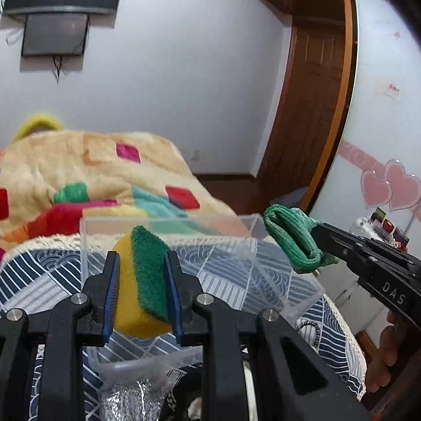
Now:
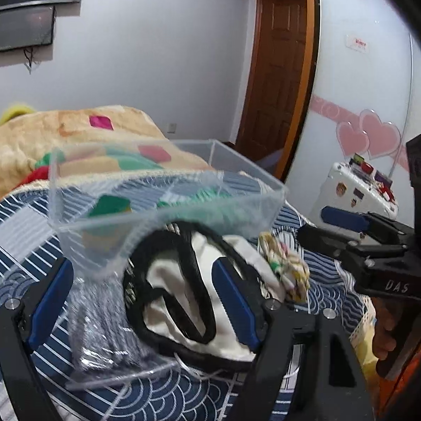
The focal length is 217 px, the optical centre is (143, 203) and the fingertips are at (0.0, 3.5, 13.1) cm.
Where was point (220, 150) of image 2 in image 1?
[260, 226]
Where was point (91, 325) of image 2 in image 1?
[122, 419]
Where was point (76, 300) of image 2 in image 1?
[107, 398]
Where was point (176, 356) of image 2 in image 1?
out of view
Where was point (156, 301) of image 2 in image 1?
out of view
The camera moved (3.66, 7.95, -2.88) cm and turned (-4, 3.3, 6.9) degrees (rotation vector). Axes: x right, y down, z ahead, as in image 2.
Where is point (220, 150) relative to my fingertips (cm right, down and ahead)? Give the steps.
Same point in image 1: (260, 226)
Lens distortion: too large to triangulate
Depth by eye: about 32.1 cm
Right of the camera: about 12.2 cm
Down from the camera: about -8.4 cm
From the fingertips = (right, down, depth) - fingertips = (12.2, -8.4, 32.1) - (0.0, 3.5, 13.1) = (12.2, -11.9, 19.0) cm
Between the fingers? no
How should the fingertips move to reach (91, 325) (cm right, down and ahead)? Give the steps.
Same point in image 1: (122, 419)
Lens distortion: too large to triangulate
Depth by eye: about 12.9 cm
Right of the camera: about -3.6 cm
Down from the camera: about 8.3 cm
From the fingertips = (right, down, depth) - fingertips = (-3.6, 8.3, 12.9) - (0.0, 3.5, 13.1) = (-3.6, 4.8, -0.2) cm
Between the fingers? no
